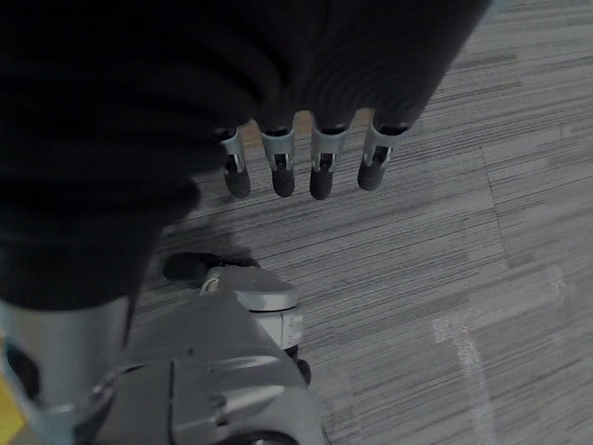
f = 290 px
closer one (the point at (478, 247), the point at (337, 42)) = the point at (337, 42)
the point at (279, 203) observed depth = 567 mm
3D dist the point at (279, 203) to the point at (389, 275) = 278 mm
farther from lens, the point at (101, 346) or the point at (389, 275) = the point at (389, 275)
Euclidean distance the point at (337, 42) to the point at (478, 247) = 722 mm
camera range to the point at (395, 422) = 622 mm
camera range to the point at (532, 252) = 672 mm
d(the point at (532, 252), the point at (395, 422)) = 489 mm
